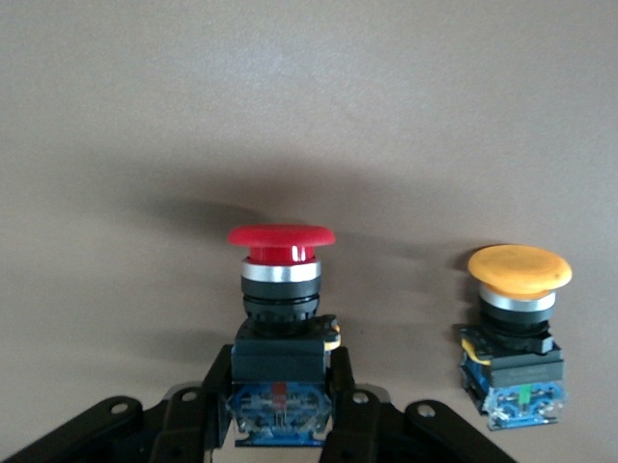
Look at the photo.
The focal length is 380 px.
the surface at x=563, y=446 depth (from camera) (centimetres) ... 21
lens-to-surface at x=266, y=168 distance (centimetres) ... 16
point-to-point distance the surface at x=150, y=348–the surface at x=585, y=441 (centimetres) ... 24
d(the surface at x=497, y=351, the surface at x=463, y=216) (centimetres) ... 6
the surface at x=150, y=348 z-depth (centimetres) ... 18
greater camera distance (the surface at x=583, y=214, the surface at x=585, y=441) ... surface at x=585, y=441
